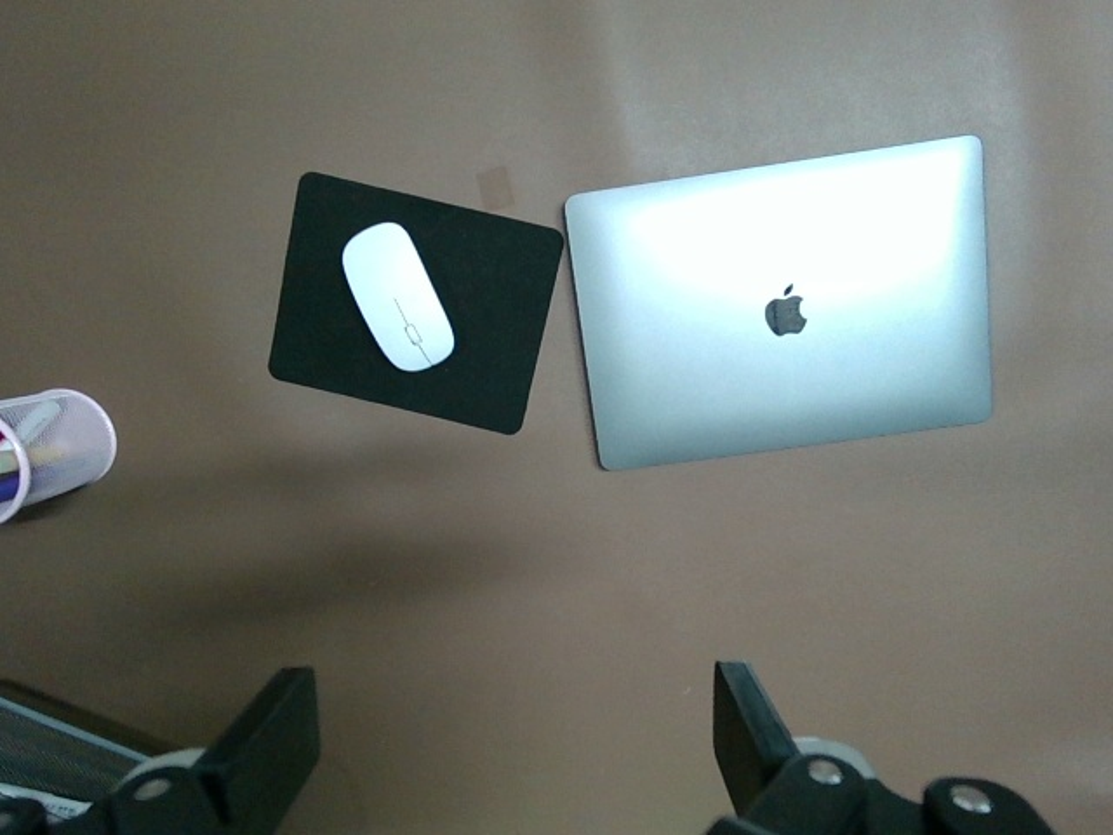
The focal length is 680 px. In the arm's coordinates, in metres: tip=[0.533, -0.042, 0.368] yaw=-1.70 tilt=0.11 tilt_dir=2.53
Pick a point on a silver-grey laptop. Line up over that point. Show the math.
Silver-grey laptop: pixel (793, 303)
Spot straight below the gripper: (573, 416)
Error right in the image ≈ 0.164 m
Error up in the image ≈ 0.085 m
Image right, in the arm's axes = (cos(yaw), sin(yaw)) = (cos(-1.70), sin(-1.70)) = (-0.129, -0.992)
Image up, in the arm's axes = (-sin(yaw), cos(yaw)) = (0.992, -0.129)
Move = error right × image right + error up × image up = 0.164 × (-0.129, -0.992) + 0.085 × (0.992, -0.129) = (0.063, -0.174) m
Target = tip + move = (0.533, -0.042) + (0.063, -0.174) = (0.596, -0.216) m
Length of the move = √(0.063² + (-0.174)²) = 0.185 m
Lined up already (within 0.02 m)? 0.185 ≥ 0.02, so no
